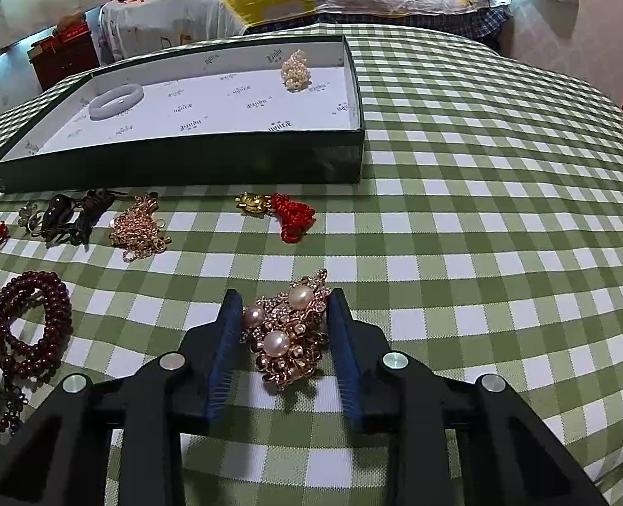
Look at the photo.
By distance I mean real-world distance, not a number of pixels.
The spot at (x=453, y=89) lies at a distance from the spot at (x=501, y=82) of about nine centimetres.
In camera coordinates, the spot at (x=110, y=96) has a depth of thirty-one centimetres.
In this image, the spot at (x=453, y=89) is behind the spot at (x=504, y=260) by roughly thirteen centimetres.
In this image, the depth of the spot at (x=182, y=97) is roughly twenty-eight centimetres.
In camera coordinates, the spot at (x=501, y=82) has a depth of thirty centimetres.
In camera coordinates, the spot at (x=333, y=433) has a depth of ten centimetres.
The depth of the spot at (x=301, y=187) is nineteen centimetres.
